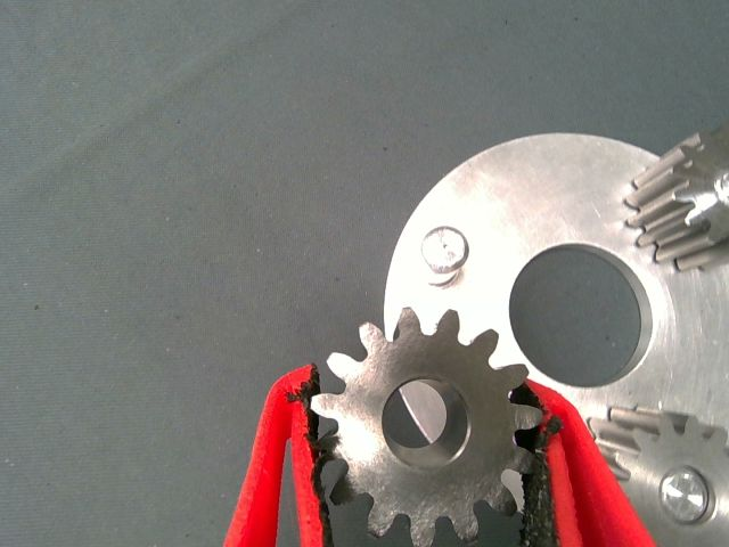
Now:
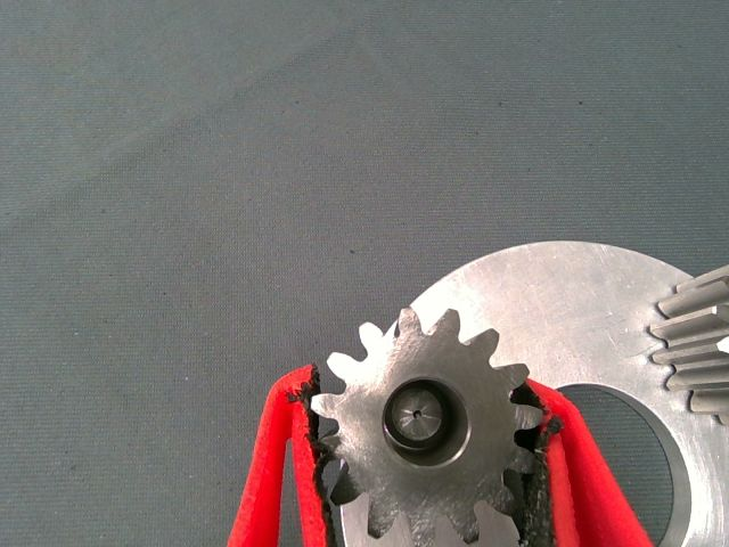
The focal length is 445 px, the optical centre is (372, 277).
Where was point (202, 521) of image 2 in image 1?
[279, 353]
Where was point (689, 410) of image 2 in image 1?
[655, 261]
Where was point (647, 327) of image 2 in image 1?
[625, 199]
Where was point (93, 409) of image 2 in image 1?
[187, 275]
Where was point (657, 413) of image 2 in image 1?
[630, 265]
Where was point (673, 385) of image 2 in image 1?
[643, 242]
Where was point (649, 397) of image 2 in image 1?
[625, 252]
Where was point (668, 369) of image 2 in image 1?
[639, 231]
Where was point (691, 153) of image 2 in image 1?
[670, 60]
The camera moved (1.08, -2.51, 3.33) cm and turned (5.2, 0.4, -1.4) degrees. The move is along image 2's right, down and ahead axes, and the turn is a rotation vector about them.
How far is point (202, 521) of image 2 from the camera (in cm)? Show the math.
Same point in image 1: (279, 353)
Lens distortion: small
Corrected for the turn = (279, 353) rotated by (-5.2, -0.4, 1.4) degrees = (272, 393)
Disparity in y = 393 − 521 = -128 px
Pixels from centre = 393 − 277 = 116 px
Depth = (focal length × move down − pixels from centre × move ahead) / disparity = (445 × (-2.51) − 116 × 3.33) / (-128) = (-1116.95 − 386.28) / (-128) = -1503.23 / (-128) = 11.7 cm
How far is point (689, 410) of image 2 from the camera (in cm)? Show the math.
Same point in image 1: (655, 261)
Lens distortion: small
Corrected for the turn = (655, 261) rotated by (-5.2, -0.4, 1.4) degrees = (651, 308)
Disparity in y = 308 − 410 = -102 px
Pixels from centre = 308 − 277 = 31 px
Depth = (focal length × move down − pixels from centre × move ahead) / disparity = (445 × (-2.51) − 31 × 3.33) / (-102) = (-1116.95 − 103.23) / (-102) = -1220.18 / (-102) = 12.0 cm
